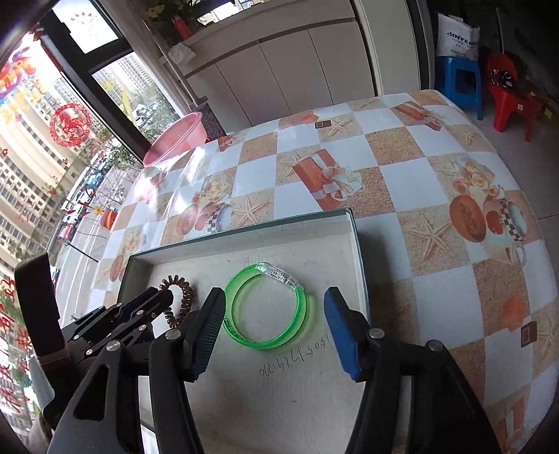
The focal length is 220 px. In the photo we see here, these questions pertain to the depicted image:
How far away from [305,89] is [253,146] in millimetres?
1111

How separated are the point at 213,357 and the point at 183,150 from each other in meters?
0.89

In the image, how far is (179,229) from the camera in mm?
295

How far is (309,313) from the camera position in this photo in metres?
0.17

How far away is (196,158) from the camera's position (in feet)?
1.28

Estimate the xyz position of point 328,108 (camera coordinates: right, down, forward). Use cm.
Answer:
(9.4, -22.5, 31.3)

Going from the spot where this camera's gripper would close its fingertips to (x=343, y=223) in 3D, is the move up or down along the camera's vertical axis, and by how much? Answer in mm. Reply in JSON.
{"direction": "up", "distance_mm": 50}

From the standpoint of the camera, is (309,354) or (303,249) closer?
(309,354)

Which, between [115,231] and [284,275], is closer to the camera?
[284,275]

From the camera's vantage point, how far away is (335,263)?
180 mm

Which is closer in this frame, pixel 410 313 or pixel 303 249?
pixel 410 313

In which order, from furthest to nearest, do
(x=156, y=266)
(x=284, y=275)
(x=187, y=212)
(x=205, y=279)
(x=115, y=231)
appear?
1. (x=115, y=231)
2. (x=187, y=212)
3. (x=156, y=266)
4. (x=205, y=279)
5. (x=284, y=275)

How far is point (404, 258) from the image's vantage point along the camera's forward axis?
159mm

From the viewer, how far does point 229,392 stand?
5.96 inches

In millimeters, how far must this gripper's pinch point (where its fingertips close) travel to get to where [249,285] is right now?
75

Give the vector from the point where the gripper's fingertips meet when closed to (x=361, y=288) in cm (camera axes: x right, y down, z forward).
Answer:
(6.4, 0.0, 1.8)

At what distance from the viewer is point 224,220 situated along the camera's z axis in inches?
10.42

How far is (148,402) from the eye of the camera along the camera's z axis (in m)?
0.17

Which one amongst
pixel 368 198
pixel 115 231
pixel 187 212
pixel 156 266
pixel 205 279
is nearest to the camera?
pixel 368 198

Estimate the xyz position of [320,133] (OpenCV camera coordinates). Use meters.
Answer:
(0.068, -0.152, 0.281)

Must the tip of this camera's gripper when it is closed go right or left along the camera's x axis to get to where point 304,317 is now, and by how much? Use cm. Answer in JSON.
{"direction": "right", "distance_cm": 2.3}

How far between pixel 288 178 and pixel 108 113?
114.0 cm

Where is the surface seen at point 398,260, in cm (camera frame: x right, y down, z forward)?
(10.6, 1.8, 16.1)

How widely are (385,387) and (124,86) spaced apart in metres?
1.52

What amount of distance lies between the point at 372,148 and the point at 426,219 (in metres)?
0.12

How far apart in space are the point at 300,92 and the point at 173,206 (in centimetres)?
120.3

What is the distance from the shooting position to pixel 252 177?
285 mm
